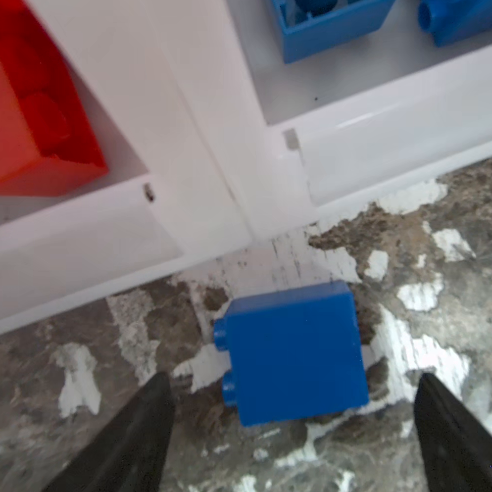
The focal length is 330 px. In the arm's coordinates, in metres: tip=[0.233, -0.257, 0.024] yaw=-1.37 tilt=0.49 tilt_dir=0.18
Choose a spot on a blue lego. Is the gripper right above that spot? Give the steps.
Blue lego: pixel (288, 335)
Spot straight below the gripper: (288, 389)
Error right in the image ~ 0.000 m
Error up in the image ~ 0.015 m
Image right, in the arm's axes = (cos(yaw), sin(yaw)) = (cos(-1.37), sin(-1.37)) = (0.199, -0.980)
Image up, in the arm's axes = (-sin(yaw), cos(yaw)) = (0.980, 0.199)
Move = error right * image right + error up * image up = 0.000 * (0.199, -0.980) + 0.015 * (0.980, 0.199) = (0.015, 0.003) m
Goal = tip + move = (0.233, -0.257) + (0.015, 0.003) = (0.248, -0.254) m
Length of the move = sqrt(0.015**2 + 0.003**2) = 0.015 m
Lined up (within 0.02 m)? 0.015 < 0.02, so yes
